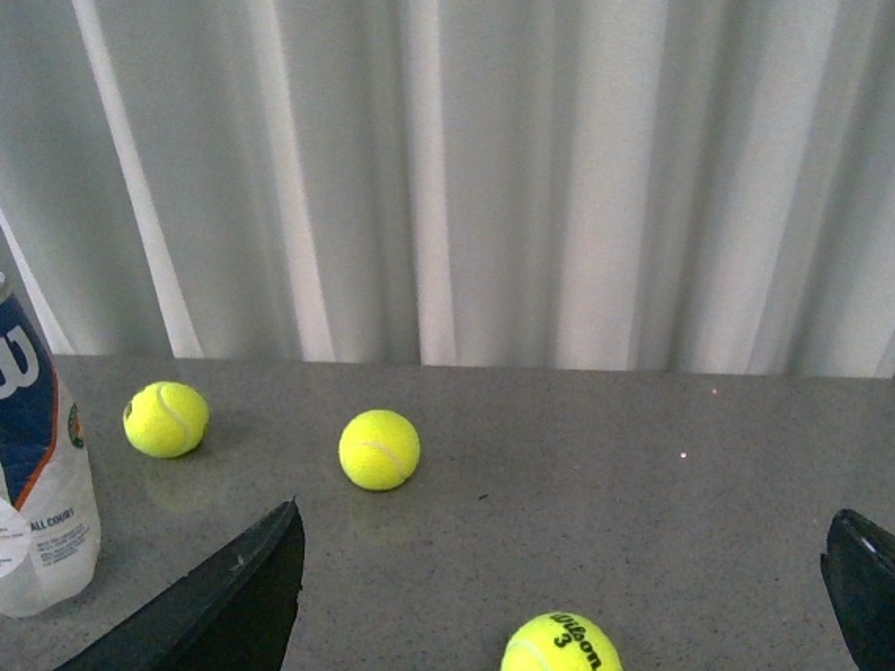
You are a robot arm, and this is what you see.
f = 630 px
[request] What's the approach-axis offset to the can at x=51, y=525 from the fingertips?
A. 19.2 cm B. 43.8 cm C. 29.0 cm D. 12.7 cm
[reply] A
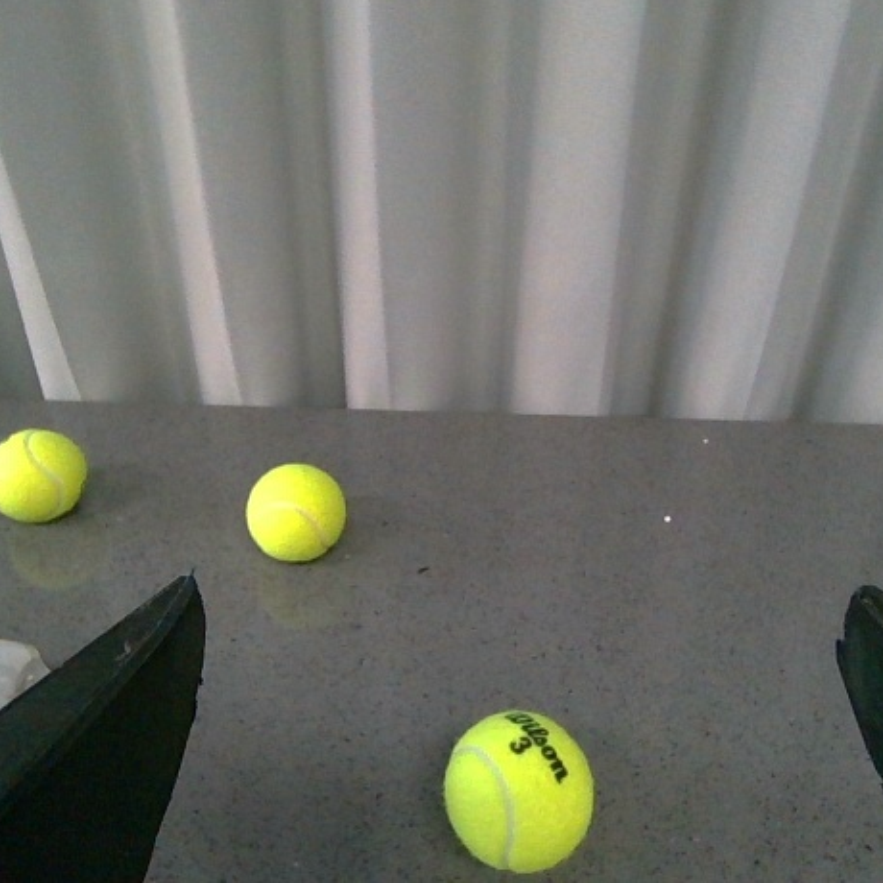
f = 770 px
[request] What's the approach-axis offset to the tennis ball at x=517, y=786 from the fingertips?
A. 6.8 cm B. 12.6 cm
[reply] B
